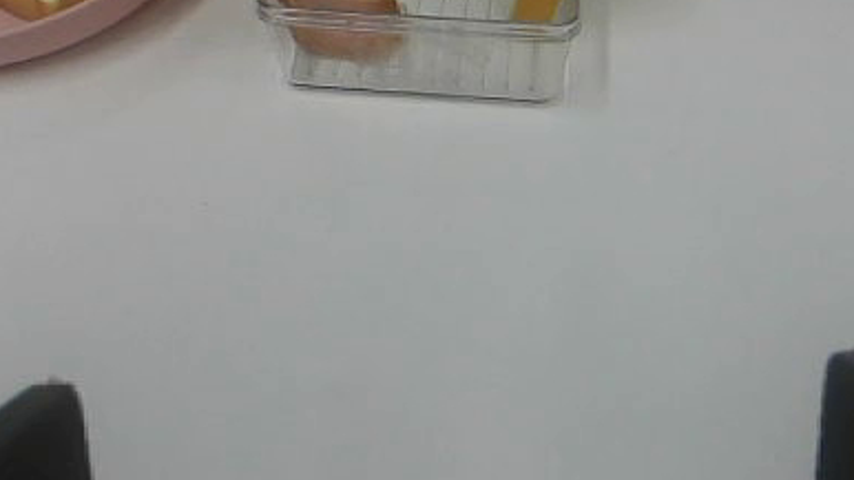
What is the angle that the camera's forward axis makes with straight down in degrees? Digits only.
35
